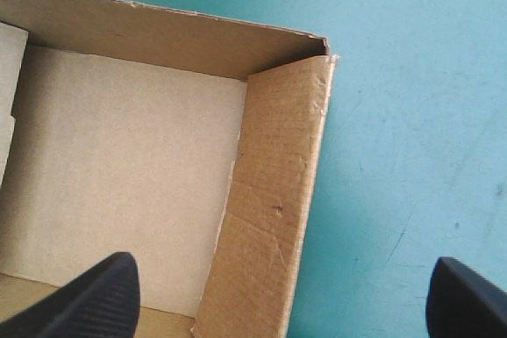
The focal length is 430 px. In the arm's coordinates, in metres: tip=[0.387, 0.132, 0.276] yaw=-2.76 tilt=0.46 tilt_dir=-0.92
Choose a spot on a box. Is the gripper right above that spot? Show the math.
Box: at (168, 130)
Where the gripper would land: (304, 254)
Error right in the picture: about -0.109 m
Error up in the picture: about 0.077 m
Picture right, in the arm's axes = (cos(yaw), sin(yaw)) = (cos(-2.76), sin(-2.76)) = (-0.928, -0.372)
Picture up, in the arm's axes = (-sin(yaw), cos(yaw)) = (0.372, -0.928)
Move = error right * picture right + error up * picture up = -0.109 * (-0.928, -0.372) + 0.077 * (0.372, -0.928) = (0.130, -0.031) m
Goal = tip + move = (0.387, 0.132) + (0.130, -0.031) = (0.517, 0.101) m
Length of the move = sqrt(0.130^2 + (-0.031)^2) = 0.134 m
Lined up (within 0.02 m)? 0.134 >= 0.02, so no
